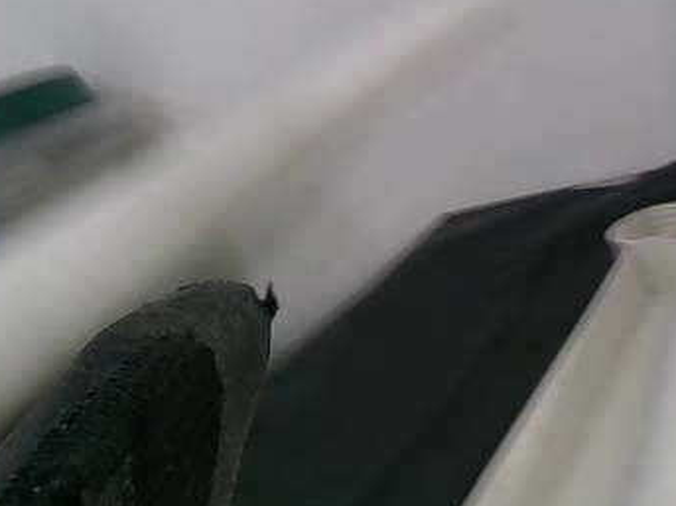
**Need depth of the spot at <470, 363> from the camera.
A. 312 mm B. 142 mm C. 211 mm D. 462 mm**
D.

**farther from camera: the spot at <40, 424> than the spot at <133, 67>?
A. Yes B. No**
B.

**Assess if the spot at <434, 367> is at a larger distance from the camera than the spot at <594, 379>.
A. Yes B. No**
A.

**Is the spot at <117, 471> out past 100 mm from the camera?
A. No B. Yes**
A.

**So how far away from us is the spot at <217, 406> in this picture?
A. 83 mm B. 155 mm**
A.

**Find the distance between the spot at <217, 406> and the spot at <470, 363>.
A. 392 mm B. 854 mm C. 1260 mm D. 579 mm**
A.

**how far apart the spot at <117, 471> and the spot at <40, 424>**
8 mm

